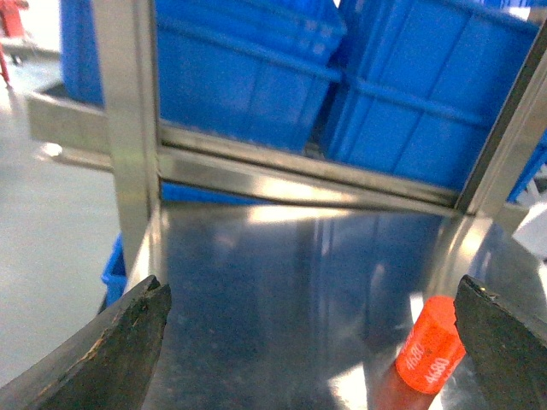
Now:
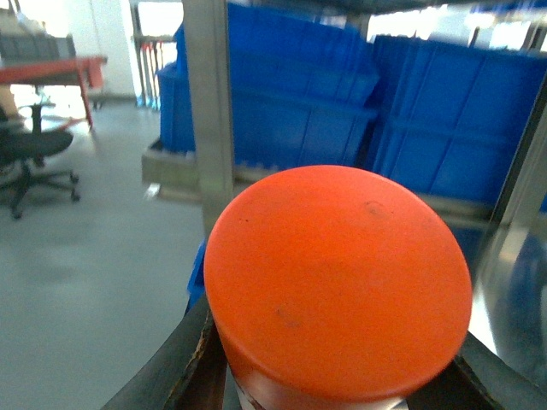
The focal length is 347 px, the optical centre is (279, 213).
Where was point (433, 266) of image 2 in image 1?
moved
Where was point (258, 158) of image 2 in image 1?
[193, 119]
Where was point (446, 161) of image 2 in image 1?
[415, 138]
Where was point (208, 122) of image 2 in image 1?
[118, 56]
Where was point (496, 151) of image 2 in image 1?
[468, 130]
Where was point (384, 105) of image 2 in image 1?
[349, 64]
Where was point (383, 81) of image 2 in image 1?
[349, 36]
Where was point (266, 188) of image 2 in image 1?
moved
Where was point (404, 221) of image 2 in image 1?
moved
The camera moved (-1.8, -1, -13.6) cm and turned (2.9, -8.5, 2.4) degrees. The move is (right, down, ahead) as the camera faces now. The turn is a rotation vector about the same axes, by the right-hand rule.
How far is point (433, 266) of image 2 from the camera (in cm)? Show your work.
Same point in image 1: it moved, so can't triangulate
Estimated depth ~ 6.3 cm
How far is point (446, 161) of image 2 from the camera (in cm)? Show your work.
Same point in image 1: (415, 138)
Lens distortion: small
Without the rotation = (415, 138) rotated by (-2.9, 8.5, -2.4) degrees = (473, 144)
Disparity in x = 473 - 446 = 27 px
Pixels from centre = 473 - 279 = 194 px
Depth = (focal length * move right - pixels from centre * move ahead) / disparity = (347 * (-1.8) - 194 * (-13.6)) / 27 = (-624.6 - (-2638.4)) / 27 = 2013.8 / 27 = 74.6 cm
